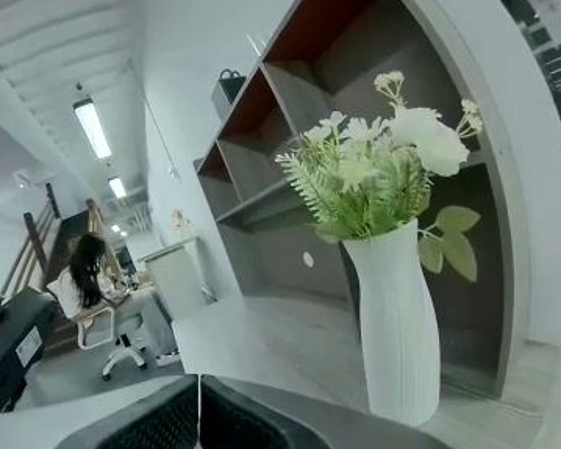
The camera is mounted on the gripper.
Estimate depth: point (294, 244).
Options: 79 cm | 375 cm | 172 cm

79 cm

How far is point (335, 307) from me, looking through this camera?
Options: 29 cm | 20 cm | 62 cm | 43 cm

62 cm

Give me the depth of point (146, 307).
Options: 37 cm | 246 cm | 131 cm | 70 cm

131 cm

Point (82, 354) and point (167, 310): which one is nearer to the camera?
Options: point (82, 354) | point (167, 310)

point (167, 310)

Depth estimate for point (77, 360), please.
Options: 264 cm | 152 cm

152 cm

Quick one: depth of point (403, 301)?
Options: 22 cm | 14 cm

22 cm

